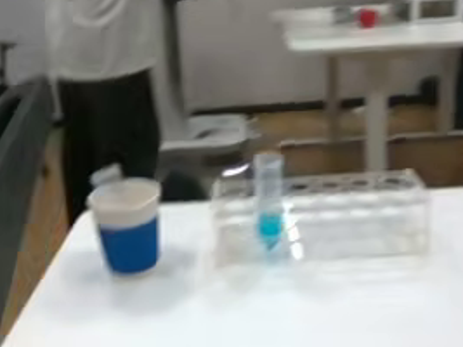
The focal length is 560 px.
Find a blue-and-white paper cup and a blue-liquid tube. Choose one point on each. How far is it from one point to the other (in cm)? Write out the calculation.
Blue-and-white paper cup: at (122, 200), depth ≈ 62.2 cm
Blue-liquid tube: at (267, 162), depth ≈ 59.9 cm
Difference across the image ≈ 16.6 cm
Depth difference = 62.2 − 59.9 = 2.3 cm
Total distance = √(difference across the image² + depth difference²) = √(16.6² + 2.3²) = 16.8 cm
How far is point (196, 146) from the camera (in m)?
2.289
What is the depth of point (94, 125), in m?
1.690
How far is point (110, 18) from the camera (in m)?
1.556
